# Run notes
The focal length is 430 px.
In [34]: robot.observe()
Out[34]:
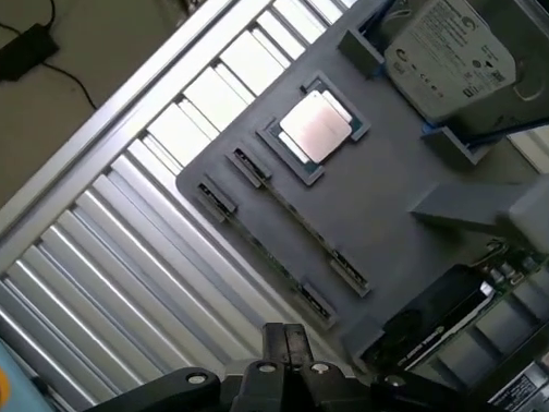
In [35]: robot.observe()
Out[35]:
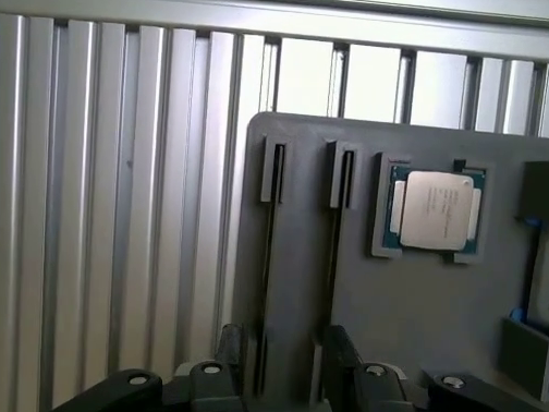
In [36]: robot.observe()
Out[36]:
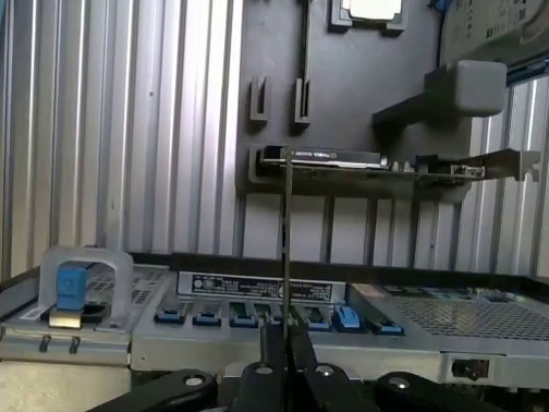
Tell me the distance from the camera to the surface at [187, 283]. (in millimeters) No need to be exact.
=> It's roughly 356 mm from the lens.
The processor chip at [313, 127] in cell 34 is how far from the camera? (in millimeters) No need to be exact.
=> Looks like 316 mm.
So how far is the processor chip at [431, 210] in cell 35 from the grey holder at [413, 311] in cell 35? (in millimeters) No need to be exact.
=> 62 mm or so.
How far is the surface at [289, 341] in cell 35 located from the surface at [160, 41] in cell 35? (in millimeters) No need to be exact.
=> 190 mm
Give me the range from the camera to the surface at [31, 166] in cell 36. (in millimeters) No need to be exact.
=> Close to 349 mm.
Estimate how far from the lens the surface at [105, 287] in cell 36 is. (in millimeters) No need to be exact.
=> 268 mm.
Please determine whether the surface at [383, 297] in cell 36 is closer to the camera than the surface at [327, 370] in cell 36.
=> No
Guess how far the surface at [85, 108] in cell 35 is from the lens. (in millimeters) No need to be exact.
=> 242 mm.
